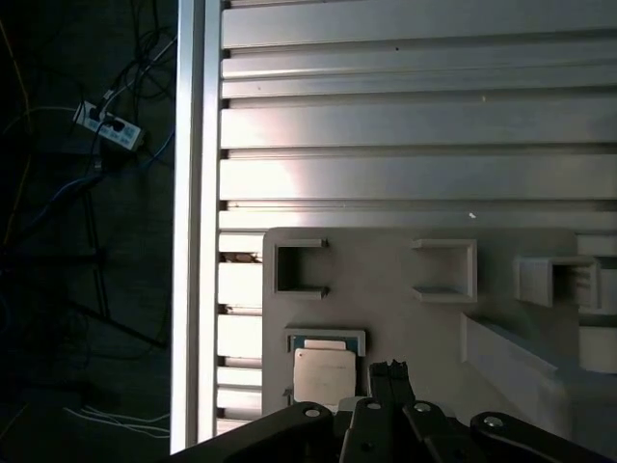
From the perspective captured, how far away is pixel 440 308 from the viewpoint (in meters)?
0.266

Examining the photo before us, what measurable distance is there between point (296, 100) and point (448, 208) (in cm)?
13.8

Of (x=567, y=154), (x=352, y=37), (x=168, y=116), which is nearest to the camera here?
(x=567, y=154)

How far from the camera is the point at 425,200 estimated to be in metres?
0.274

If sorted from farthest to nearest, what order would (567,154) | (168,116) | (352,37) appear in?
(168,116)
(352,37)
(567,154)

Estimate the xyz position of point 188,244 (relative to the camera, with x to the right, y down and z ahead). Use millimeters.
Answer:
(-91, 4, 294)

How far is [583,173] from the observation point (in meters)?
0.260

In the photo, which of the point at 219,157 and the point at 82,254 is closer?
the point at 219,157

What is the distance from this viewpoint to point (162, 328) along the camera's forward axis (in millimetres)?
1162

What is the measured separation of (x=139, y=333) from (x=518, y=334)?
3.506 ft

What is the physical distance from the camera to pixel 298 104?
289 millimetres

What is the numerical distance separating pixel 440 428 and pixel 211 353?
0.741 feet

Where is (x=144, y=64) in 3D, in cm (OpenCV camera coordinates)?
(-50.3, -54.0, 117.0)

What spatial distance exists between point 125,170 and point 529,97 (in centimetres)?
116.6

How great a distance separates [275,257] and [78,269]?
1185 millimetres

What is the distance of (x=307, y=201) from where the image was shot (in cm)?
28.7

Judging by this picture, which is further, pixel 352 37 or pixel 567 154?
pixel 352 37

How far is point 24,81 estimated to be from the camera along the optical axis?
122.4 cm

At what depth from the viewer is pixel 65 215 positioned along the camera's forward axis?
1201mm

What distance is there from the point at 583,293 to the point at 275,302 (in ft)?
0.650

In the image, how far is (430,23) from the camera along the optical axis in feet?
0.903

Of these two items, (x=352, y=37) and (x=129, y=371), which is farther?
(x=129, y=371)

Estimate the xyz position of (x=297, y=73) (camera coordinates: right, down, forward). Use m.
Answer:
(-0.007, -0.126, 0.290)
